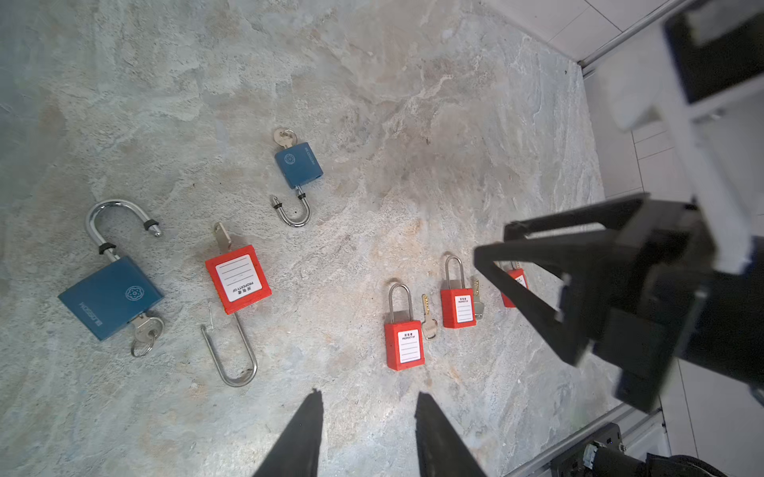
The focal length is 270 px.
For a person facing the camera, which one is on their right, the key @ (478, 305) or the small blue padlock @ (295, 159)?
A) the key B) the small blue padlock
B

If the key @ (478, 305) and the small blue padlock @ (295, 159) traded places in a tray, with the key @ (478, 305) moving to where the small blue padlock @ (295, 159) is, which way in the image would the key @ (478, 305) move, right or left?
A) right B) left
B

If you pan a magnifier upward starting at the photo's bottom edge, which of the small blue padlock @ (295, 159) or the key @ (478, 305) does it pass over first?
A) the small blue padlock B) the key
B

